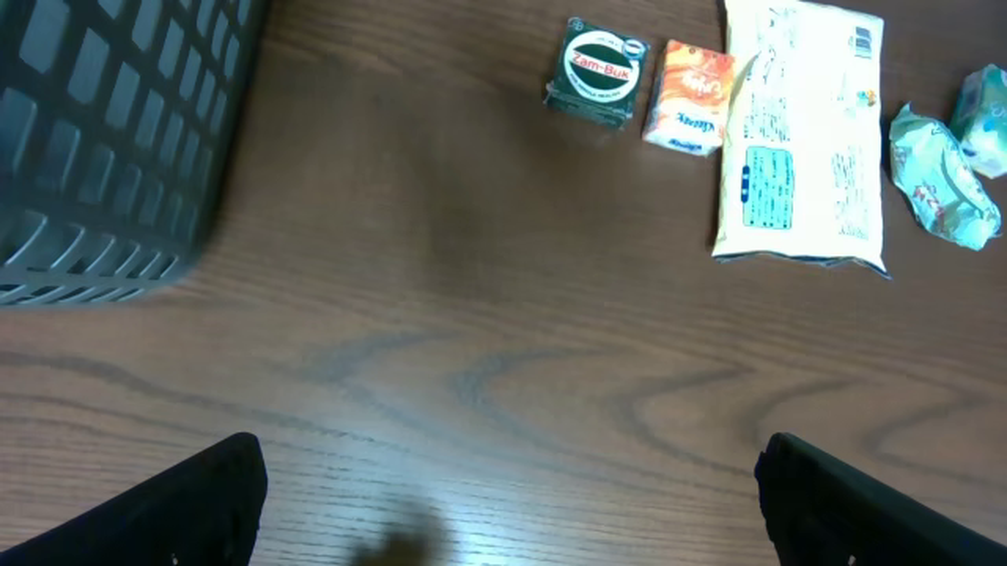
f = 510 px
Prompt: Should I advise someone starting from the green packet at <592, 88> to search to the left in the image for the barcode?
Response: No.

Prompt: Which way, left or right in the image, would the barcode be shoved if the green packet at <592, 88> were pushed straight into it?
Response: Right.

